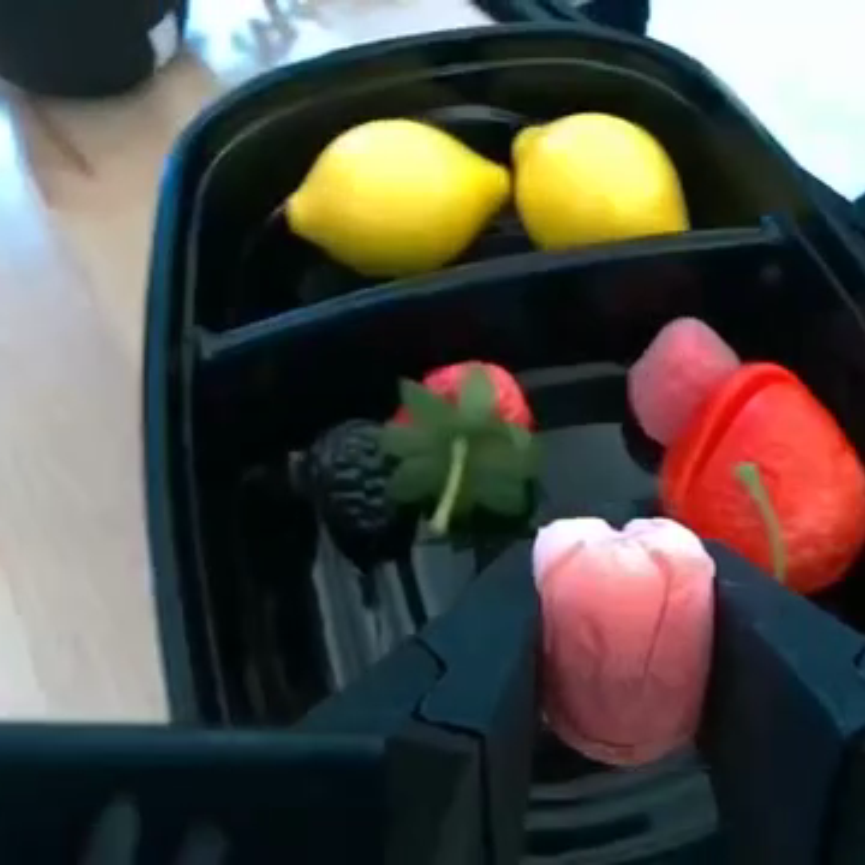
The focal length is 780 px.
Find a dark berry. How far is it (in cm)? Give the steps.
Location: (371, 527)
Edges: (334, 429), (383, 562)
Size in pixels = sqrt((383 - 334)^2 + (562 - 429)^2) = 142 px
True size ≈ 3.4 cm
Depth = focal length * true size / size in pixels = 780 * 3.4 / 142 = 18.7 cm
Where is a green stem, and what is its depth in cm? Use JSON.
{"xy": [748, 476], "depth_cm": 15.8}
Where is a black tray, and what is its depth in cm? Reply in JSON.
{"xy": [275, 361], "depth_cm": 17.8}
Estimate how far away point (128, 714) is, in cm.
16.8
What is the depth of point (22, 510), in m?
0.196
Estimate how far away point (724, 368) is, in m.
0.187
